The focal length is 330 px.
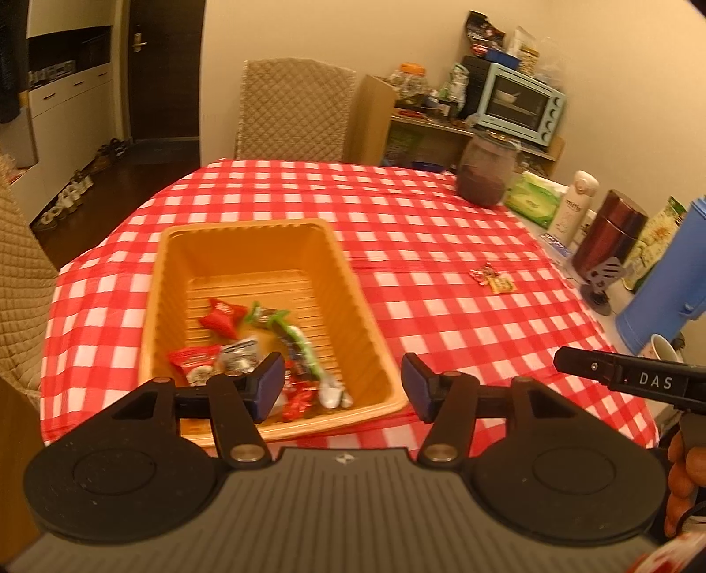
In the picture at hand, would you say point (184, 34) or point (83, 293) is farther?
point (184, 34)

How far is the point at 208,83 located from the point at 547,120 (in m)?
1.58

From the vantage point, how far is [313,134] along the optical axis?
4.034 ft

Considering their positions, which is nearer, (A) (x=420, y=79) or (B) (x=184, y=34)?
(A) (x=420, y=79)

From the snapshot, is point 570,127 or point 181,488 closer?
point 181,488

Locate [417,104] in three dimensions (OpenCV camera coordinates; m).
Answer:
(0.306, -0.722, 1.207)

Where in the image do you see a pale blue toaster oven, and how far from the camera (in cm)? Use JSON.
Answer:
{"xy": [521, 104], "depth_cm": 119.1}

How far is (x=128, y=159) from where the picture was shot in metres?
2.33

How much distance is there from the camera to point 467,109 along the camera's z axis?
4.123ft

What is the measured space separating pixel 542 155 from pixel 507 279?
1181mm

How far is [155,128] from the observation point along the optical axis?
2.59m

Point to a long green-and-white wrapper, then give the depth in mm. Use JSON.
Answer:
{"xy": [294, 342], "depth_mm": 316}

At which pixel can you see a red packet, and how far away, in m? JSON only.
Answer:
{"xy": [221, 315], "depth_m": 0.325}

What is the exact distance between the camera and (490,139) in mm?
637

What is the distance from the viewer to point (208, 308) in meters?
0.37

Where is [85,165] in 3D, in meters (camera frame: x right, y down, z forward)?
(-2.101, -0.918, 1.950)

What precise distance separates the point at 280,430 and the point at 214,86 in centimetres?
148.5

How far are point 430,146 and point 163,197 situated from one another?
1317 mm

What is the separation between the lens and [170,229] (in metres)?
0.36

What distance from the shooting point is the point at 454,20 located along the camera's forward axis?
3.728 feet
